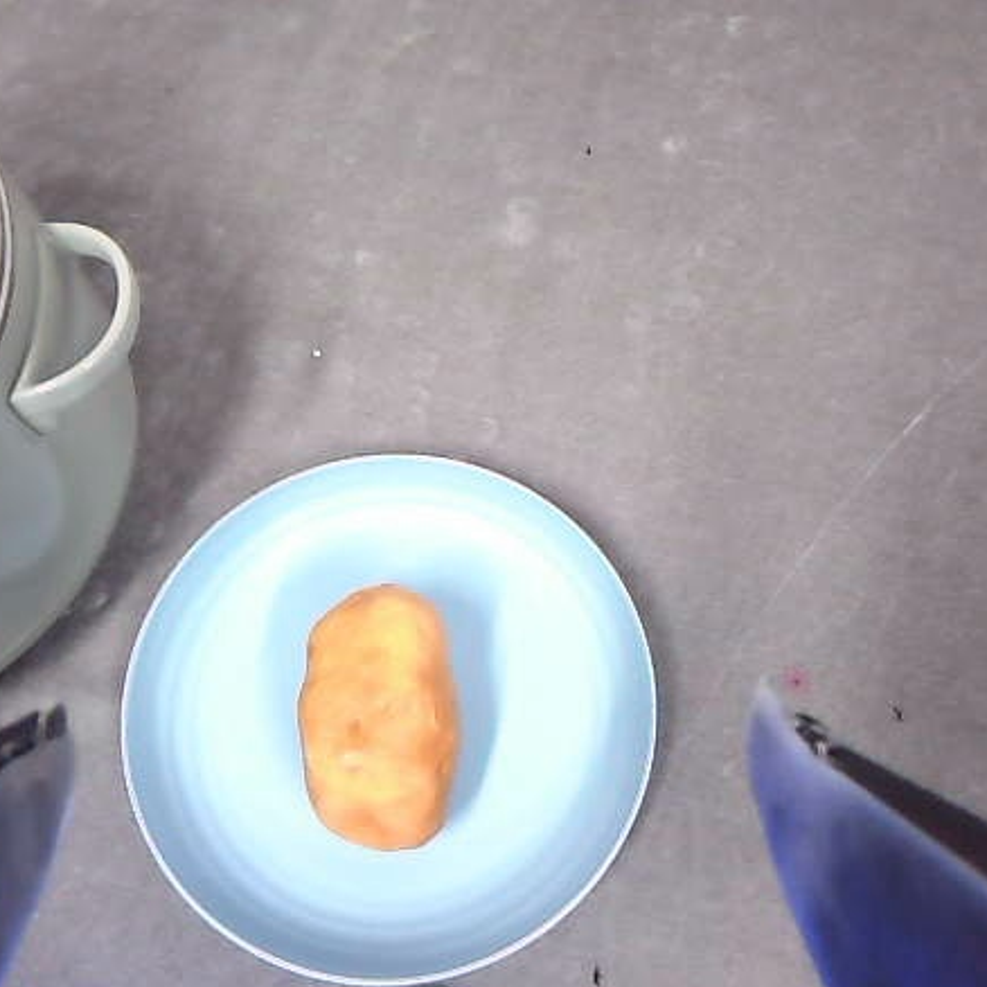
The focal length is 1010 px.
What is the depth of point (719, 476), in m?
0.426
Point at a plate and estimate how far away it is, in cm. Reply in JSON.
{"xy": [546, 634], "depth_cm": 40.3}
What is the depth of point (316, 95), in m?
0.527
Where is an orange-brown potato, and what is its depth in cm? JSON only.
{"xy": [377, 697], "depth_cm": 34.5}
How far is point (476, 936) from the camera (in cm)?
35.5
